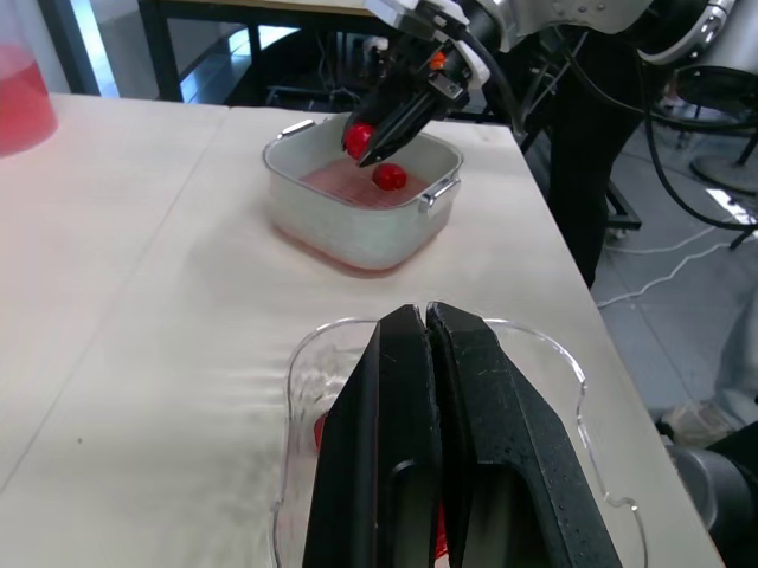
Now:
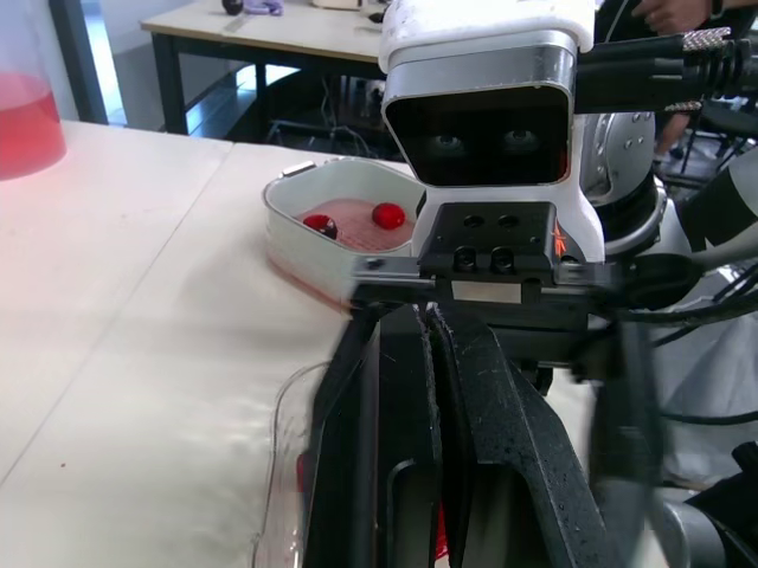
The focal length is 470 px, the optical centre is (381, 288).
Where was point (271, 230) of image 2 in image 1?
[274, 193]
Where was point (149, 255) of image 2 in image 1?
[150, 226]
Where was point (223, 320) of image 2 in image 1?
[229, 288]
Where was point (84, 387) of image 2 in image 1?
[93, 363]
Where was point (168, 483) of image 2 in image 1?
[184, 454]
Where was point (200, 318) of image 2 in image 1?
[206, 288]
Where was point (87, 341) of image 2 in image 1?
[93, 317]
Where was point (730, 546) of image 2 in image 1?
[755, 489]
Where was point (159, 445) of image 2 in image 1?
[172, 417]
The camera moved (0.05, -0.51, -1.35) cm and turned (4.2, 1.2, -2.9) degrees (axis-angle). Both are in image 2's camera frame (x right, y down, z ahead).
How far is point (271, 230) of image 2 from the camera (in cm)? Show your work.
Same point in image 1: (274, 193)
Lens distortion: small
Without the rotation = (274, 193) rotated by (-4.2, -1.2, 2.9) degrees = (269, 223)
Parallax in y = 223 - 230 = -7 px, too small to triangulate
Depth ≈ 41.4 cm
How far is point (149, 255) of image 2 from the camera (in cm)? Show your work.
Same point in image 1: (150, 226)
Lens distortion: small
Without the rotation = (150, 226) rotated by (-4.2, -1.2, 2.9) degrees = (142, 248)
Parallax in x = 142 - 149 = -7 px, too small to triangulate
Depth ≈ 44.1 cm
